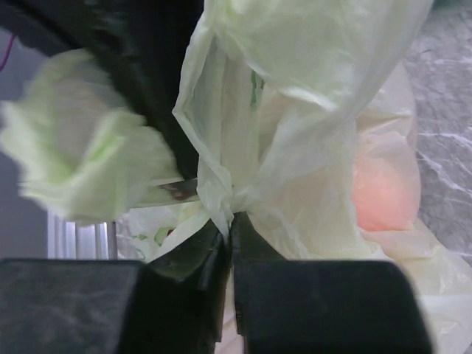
- tool tip to the peach seen at (x=383, y=188), distance please
Tell me briefly.
- Roughly 5.3 inches.
